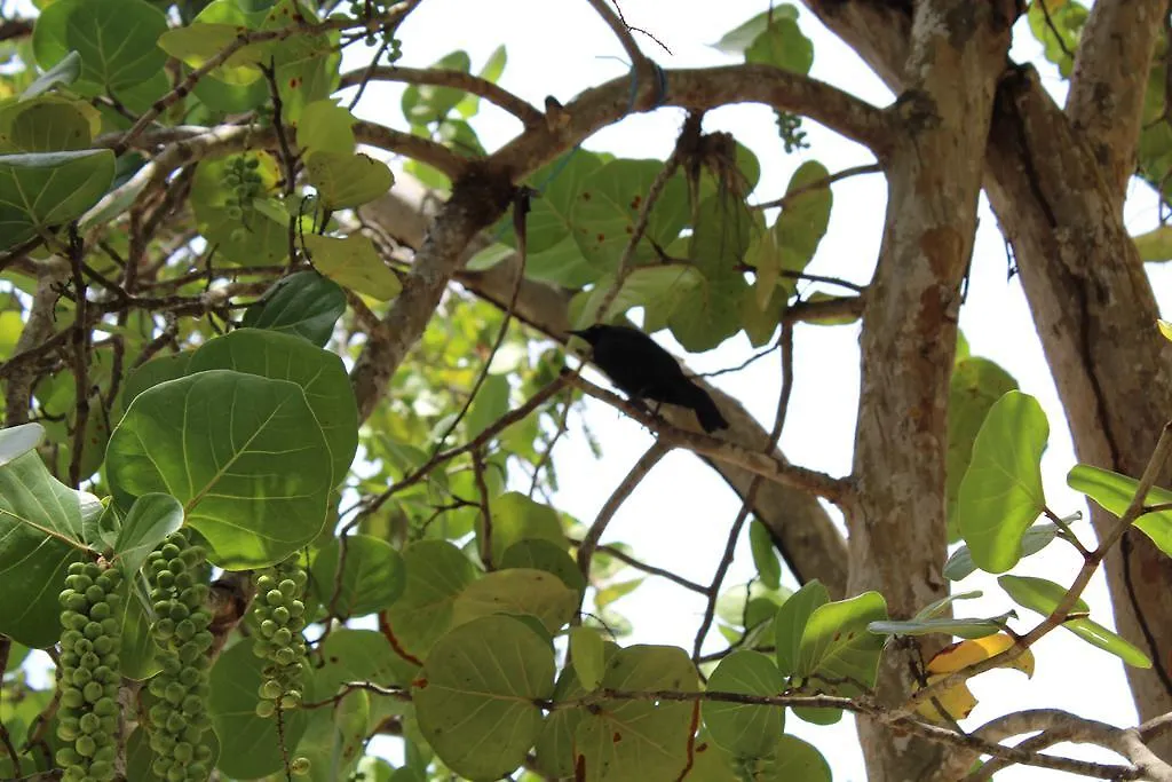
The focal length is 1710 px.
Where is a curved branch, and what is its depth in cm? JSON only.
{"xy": [449, 80], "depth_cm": 202.2}
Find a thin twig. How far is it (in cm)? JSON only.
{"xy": [616, 502], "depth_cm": 189.1}
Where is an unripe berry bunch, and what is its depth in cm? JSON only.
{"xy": [280, 634], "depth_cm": 143.4}
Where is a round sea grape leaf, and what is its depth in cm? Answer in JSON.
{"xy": [228, 461], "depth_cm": 134.9}
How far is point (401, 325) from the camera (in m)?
1.839
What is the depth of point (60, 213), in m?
1.517
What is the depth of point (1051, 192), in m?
2.004
